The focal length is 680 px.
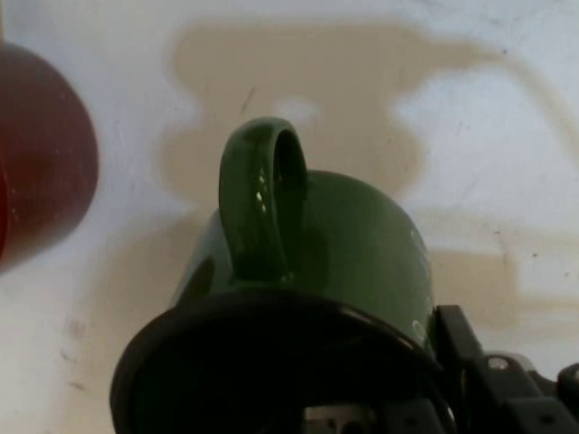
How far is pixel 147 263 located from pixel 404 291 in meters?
0.154

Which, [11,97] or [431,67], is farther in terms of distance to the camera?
[431,67]

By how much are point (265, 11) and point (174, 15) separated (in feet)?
0.117

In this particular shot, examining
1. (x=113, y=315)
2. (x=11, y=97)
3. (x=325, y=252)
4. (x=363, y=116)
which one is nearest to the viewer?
(x=325, y=252)

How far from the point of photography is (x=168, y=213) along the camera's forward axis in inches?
11.08

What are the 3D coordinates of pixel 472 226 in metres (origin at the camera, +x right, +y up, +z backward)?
(0.073, -0.004, -0.270)

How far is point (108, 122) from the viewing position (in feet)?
0.911

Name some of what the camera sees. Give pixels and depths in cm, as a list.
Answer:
- red mug (25, 159): 21.1 cm
- green mug (331, 239): 16.0 cm

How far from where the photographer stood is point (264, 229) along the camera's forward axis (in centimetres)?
13.4

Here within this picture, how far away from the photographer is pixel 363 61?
0.864 ft

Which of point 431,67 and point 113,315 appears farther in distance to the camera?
point 113,315

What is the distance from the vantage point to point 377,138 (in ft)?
0.877

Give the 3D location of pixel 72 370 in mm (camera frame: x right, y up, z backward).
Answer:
(-93, -66, -296)

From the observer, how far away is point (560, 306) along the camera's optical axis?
0.272 meters

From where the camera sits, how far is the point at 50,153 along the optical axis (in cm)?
23.2

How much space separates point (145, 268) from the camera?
286 millimetres

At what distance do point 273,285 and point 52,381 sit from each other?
7.80 inches

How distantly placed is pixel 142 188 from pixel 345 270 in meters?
0.152
